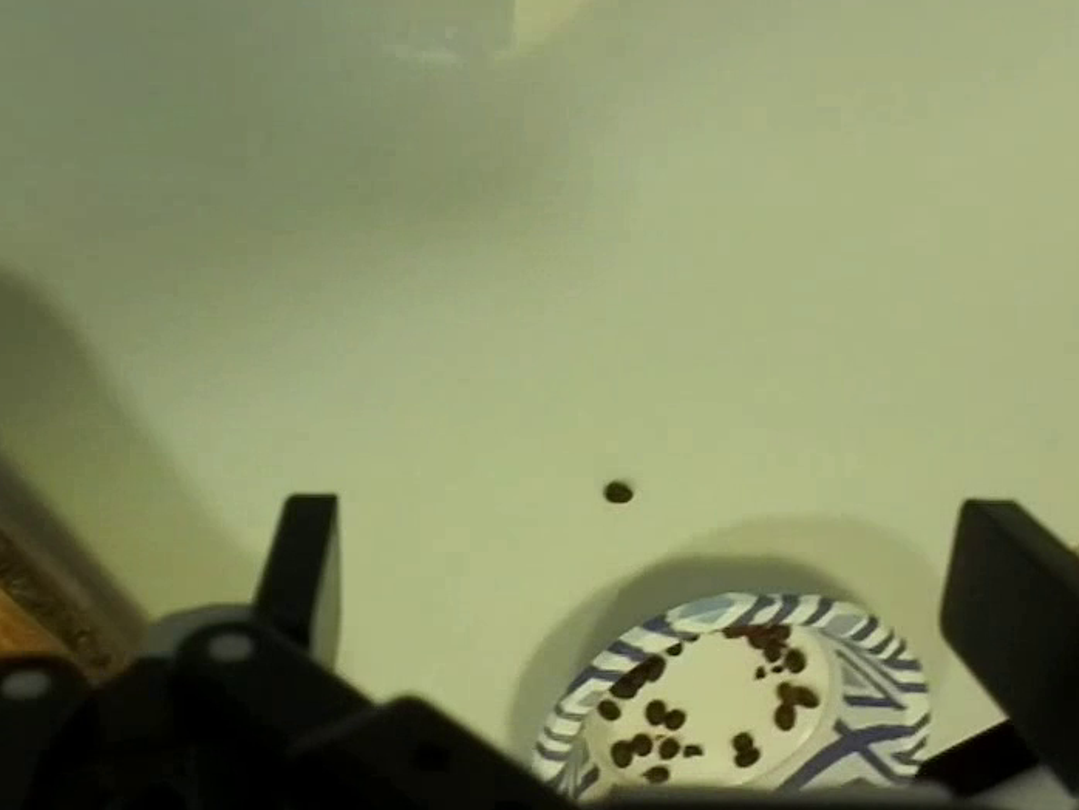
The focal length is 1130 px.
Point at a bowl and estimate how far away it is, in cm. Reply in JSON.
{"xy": [877, 739], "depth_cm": 43.8}
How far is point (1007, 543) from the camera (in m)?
0.143
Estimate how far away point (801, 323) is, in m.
0.378
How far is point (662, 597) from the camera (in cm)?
42.6
